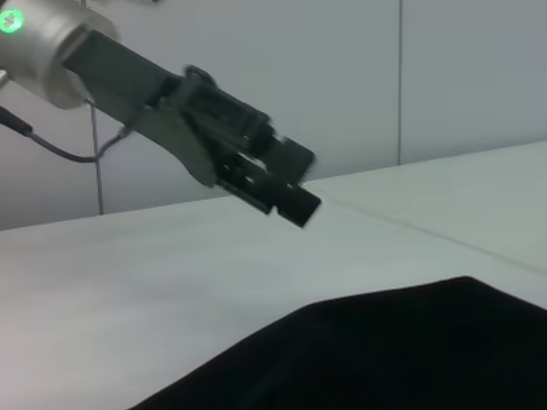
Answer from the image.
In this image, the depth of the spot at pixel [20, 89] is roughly 83.0 cm.
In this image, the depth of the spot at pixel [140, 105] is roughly 46.0 cm.
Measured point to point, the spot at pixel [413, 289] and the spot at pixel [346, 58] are 47.2 cm apart.
